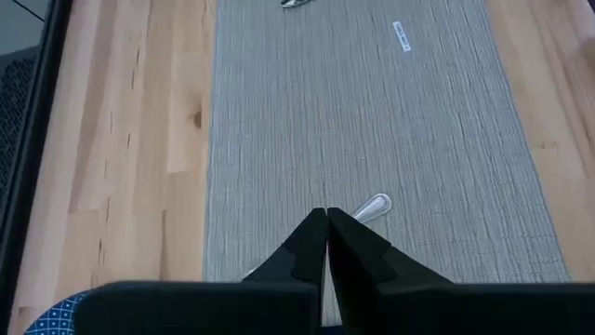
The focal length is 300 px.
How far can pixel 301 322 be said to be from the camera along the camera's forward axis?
0.035m

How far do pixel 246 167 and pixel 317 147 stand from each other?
0.288 ft

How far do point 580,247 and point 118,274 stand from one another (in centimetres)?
48.4

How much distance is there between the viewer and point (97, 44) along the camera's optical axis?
460 millimetres

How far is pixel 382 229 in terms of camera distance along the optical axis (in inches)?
12.51

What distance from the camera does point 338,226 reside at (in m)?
0.090

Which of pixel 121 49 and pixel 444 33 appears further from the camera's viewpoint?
pixel 121 49

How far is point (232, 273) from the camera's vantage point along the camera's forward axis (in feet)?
1.066

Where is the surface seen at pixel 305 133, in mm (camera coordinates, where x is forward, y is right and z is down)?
(365, 6, -45)

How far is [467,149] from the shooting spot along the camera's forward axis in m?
0.332

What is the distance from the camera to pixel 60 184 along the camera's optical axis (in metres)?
0.389

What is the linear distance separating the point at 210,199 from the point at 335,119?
17.7 cm

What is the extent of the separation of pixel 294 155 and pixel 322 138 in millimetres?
39

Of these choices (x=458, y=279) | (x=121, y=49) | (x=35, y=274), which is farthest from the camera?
(x=121, y=49)

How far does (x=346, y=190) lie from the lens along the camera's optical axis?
336 mm

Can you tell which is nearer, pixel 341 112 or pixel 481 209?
pixel 481 209

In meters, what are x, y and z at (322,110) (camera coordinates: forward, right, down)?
(0.371, 0.027, -0.074)

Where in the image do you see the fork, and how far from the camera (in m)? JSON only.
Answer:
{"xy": [373, 206], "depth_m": 0.327}
